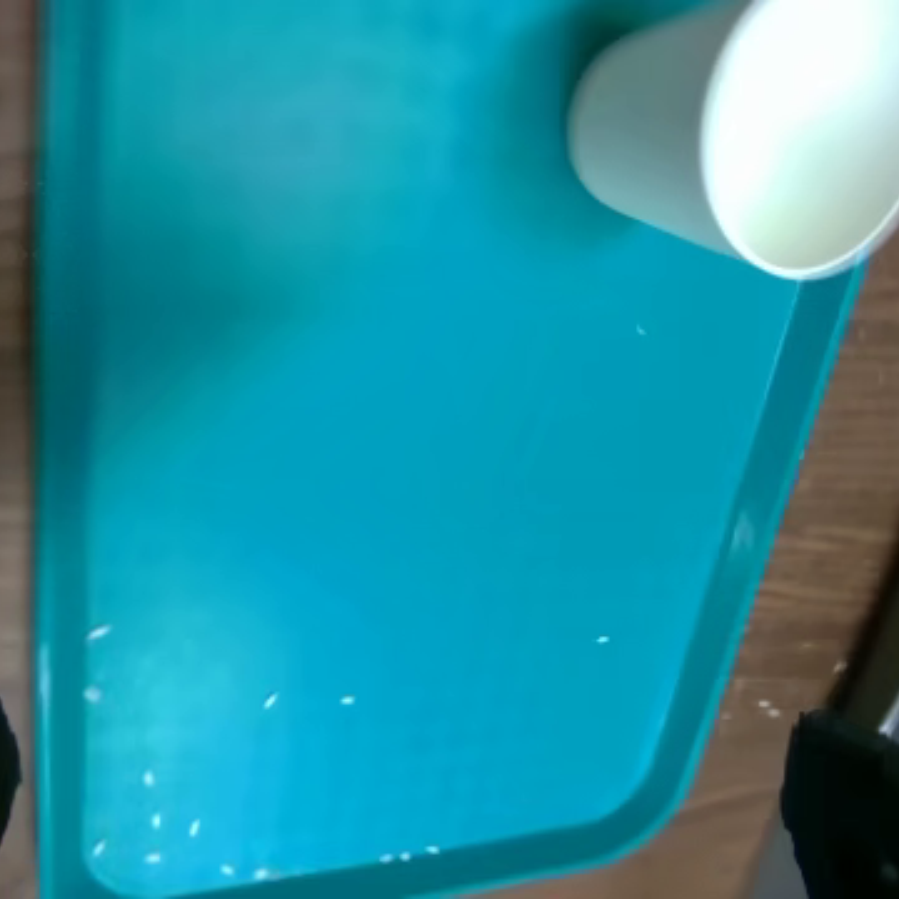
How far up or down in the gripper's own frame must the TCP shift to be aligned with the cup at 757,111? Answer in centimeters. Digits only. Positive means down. -5.9
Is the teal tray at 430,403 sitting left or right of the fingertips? right
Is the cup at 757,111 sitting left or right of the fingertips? right
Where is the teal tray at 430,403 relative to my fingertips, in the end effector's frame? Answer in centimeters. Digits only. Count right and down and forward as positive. (1.1, 4.2, 20.1)
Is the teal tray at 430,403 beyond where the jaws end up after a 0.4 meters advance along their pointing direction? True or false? false
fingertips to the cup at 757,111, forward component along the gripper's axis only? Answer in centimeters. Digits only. 15.4
